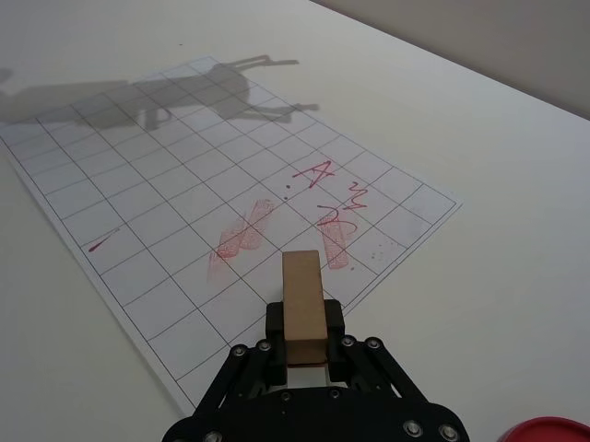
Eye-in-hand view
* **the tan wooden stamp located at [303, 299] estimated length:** 0.05 m.
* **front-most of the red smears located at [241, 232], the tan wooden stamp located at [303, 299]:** The tan wooden stamp.
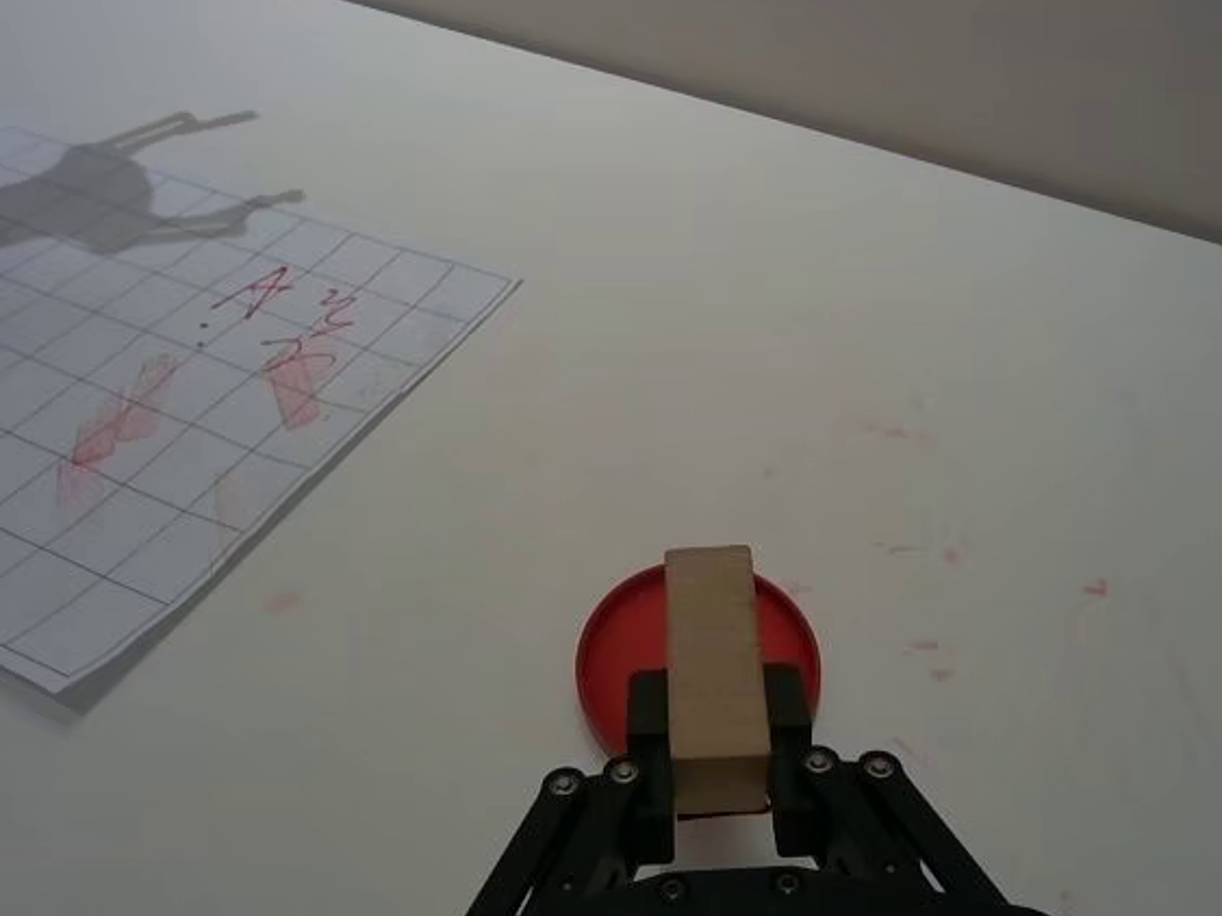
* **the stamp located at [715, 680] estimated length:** 0.05 m.
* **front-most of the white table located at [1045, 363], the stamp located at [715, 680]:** The stamp.
